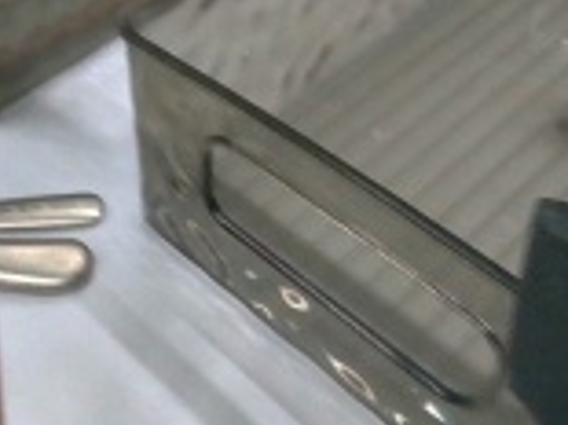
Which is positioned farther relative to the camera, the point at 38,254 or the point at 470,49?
the point at 470,49

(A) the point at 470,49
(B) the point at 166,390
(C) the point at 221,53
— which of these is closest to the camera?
(B) the point at 166,390

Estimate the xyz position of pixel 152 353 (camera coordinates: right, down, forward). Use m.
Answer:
(-0.038, 0.040, 0.223)

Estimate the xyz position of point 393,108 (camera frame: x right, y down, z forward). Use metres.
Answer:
(0.036, -0.037, 0.293)

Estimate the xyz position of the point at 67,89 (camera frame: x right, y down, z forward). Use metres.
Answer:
(-0.081, -0.046, 0.290)

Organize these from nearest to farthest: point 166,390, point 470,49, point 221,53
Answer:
point 166,390
point 221,53
point 470,49

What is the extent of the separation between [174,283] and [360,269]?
55 millimetres

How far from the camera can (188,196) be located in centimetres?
21.9

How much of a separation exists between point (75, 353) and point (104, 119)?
0.097m

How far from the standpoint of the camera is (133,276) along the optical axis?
0.784 ft

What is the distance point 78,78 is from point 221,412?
14.5 cm

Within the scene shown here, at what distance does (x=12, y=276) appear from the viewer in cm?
22.8

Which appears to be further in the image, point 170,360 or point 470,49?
point 470,49

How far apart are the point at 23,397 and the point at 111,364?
0.026 m

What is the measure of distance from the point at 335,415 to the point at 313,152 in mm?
79

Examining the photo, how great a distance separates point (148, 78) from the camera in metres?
0.199

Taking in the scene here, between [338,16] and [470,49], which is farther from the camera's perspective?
[470,49]

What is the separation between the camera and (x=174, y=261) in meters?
0.243

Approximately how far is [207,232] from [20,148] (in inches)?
3.47

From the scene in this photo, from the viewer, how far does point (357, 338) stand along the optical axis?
0.200m

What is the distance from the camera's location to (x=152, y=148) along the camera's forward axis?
0.220 m

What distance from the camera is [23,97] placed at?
0.285m

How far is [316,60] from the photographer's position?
29.2 centimetres
